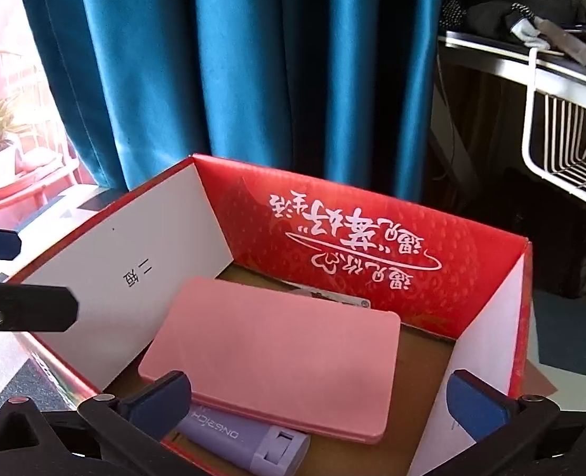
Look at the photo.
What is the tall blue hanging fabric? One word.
Curtain
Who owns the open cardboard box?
I can't tell from the photo who owns the box.
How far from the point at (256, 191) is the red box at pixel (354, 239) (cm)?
About 9.8 centimetres
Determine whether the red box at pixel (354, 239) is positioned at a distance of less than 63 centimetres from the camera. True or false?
True
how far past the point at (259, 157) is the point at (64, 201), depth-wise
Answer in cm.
About 14.8 centimetres
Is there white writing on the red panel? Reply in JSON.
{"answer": "yes"}
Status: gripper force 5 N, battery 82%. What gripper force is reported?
The reported gripper force is 5 N.
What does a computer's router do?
A router forwards data between networks, such as a home network and the internet.
